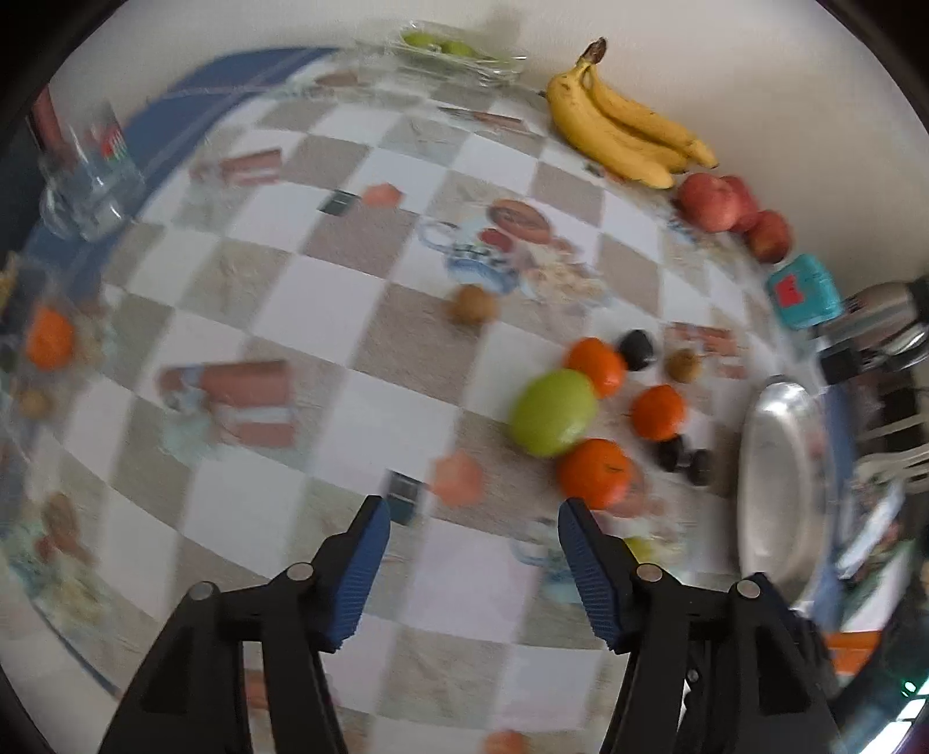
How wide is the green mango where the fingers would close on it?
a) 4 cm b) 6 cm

a

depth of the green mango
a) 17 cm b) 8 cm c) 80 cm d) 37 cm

a

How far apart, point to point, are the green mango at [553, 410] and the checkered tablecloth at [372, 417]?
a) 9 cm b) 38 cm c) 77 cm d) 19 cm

a

